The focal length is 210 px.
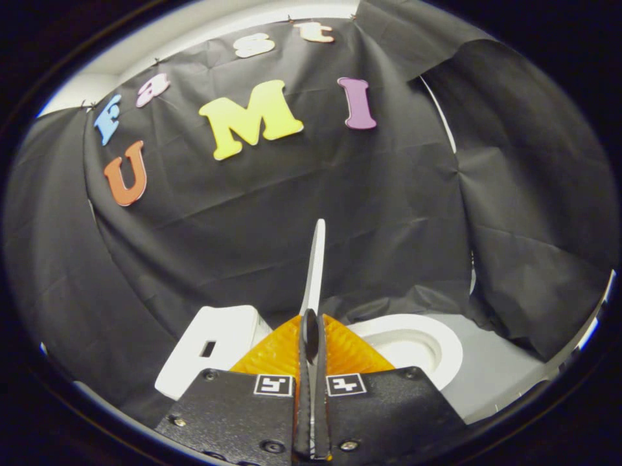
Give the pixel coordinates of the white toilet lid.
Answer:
[315,266]

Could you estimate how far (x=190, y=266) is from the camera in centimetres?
96.1

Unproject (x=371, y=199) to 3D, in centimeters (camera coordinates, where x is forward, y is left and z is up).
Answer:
(92.6, -27.9, 18.1)

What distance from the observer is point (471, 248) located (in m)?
0.858

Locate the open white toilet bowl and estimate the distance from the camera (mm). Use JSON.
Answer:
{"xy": [413, 343], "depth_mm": 485}

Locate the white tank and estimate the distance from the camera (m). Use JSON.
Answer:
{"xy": [210, 349], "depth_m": 0.356}

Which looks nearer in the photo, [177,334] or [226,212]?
[226,212]

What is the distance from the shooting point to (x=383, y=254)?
1035mm

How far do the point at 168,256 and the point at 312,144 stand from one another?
967 mm

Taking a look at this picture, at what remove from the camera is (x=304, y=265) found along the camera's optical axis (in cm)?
102.1

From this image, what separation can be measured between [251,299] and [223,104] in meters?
1.140

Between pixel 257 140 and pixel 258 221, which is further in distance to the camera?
pixel 258 221

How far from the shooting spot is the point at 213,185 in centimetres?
82.1

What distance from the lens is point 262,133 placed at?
0.756m

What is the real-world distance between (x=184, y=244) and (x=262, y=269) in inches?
16.92

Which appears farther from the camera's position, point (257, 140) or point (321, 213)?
point (321, 213)

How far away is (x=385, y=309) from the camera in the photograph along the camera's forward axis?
1.112 m

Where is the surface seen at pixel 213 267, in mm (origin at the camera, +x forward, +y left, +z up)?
(980, 503, -203)

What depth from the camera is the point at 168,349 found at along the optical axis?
37.04 inches

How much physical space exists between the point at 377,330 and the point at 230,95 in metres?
1.152
